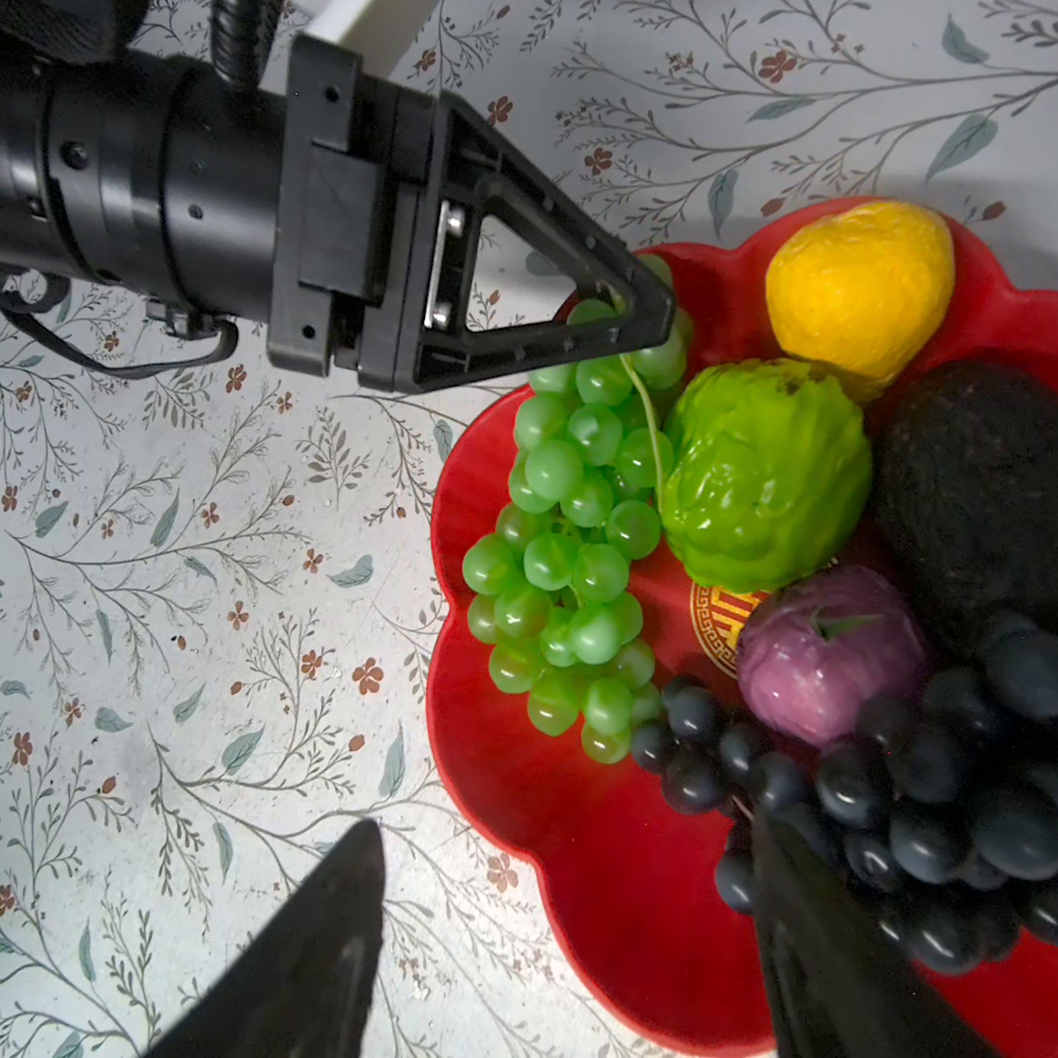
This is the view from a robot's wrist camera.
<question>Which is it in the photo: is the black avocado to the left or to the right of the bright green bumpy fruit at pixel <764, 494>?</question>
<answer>right</answer>
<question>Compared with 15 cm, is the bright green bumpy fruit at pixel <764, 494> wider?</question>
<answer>No</answer>
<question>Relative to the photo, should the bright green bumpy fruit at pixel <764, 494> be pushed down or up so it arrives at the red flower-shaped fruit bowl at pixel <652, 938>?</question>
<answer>down</answer>
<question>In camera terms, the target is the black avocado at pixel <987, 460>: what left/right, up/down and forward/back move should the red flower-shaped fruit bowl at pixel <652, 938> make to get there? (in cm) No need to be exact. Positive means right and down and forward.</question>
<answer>(+9, -14, -2)</answer>
